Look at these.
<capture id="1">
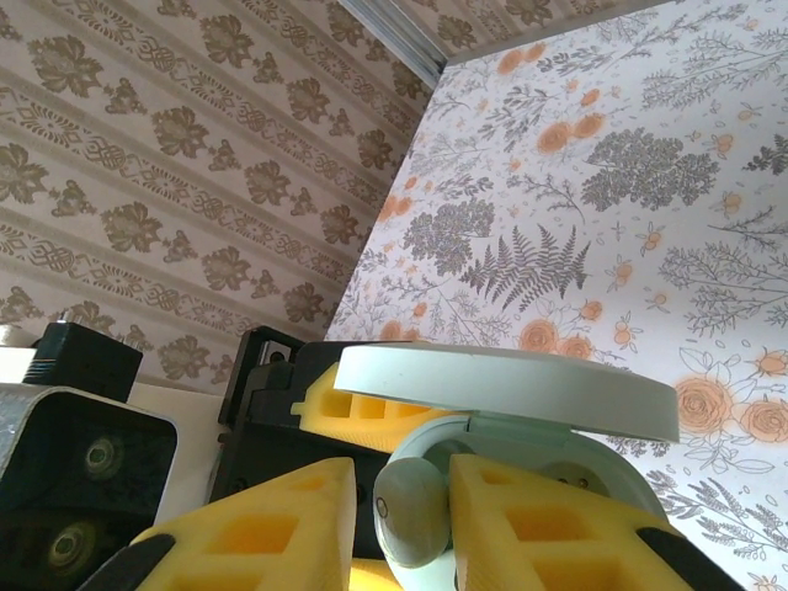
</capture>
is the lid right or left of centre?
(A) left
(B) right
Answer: B
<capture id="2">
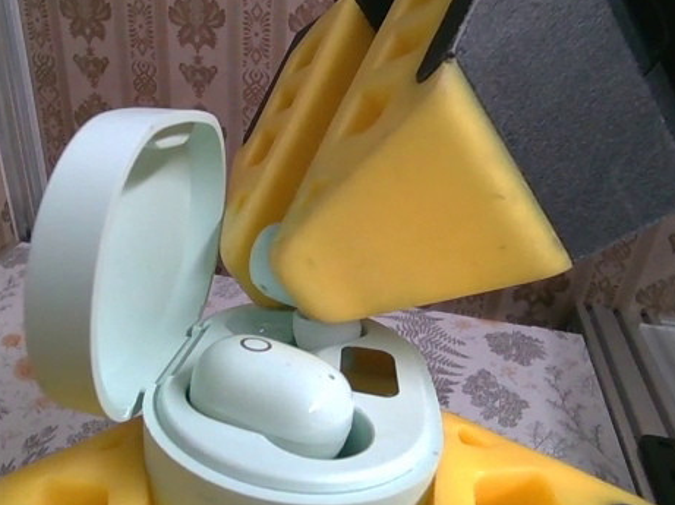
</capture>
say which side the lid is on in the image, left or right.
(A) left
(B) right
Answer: A
